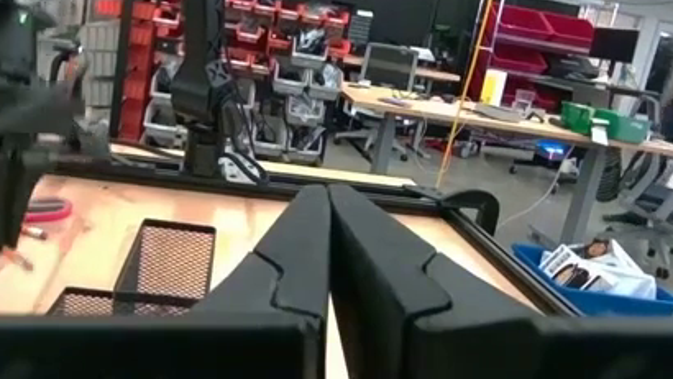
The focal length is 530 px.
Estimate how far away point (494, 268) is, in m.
0.643
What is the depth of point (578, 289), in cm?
206.2
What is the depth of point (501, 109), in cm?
275.3
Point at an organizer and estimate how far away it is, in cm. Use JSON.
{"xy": [168, 261], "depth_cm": 36.5}
